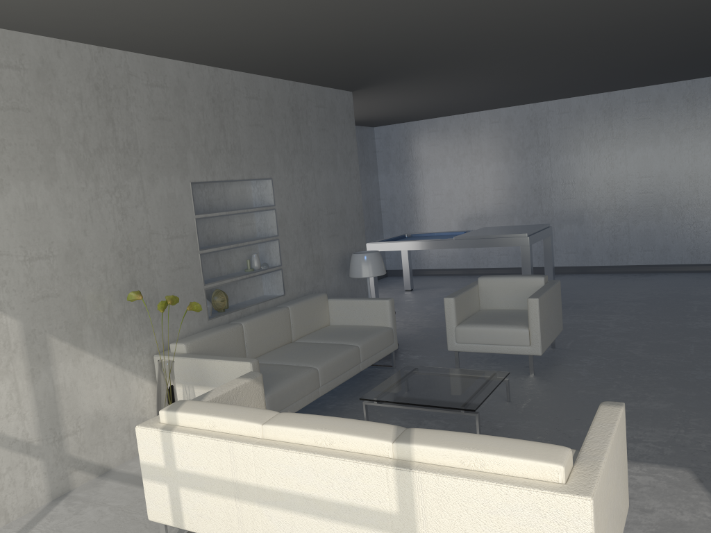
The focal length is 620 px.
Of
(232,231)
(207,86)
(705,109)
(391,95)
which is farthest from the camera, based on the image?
(705,109)

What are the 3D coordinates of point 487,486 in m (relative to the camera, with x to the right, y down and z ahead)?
(0.41, 0.67, 1.89)

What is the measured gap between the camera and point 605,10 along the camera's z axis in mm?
3938

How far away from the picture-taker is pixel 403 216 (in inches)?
399

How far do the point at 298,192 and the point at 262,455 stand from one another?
3374mm

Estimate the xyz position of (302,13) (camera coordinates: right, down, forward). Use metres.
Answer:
(-0.29, -1.39, 3.39)

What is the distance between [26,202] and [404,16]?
236cm

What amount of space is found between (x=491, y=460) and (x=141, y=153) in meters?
2.98

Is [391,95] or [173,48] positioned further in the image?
[391,95]

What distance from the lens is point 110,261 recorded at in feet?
12.1

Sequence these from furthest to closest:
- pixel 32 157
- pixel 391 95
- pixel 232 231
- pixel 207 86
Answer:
1. pixel 391 95
2. pixel 232 231
3. pixel 207 86
4. pixel 32 157

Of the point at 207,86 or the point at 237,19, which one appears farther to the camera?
the point at 207,86

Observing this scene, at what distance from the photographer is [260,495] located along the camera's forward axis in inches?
93.1

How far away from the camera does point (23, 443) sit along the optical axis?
321 cm

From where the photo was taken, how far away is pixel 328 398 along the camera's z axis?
4568mm

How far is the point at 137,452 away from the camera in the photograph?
384cm

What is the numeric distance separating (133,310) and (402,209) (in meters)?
6.77

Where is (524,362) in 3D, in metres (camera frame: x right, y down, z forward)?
(1.37, 0.78, 4.99)

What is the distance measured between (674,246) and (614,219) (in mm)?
834

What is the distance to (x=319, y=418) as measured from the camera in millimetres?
2370

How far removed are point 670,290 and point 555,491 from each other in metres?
6.25

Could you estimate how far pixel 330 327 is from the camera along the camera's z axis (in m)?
5.23
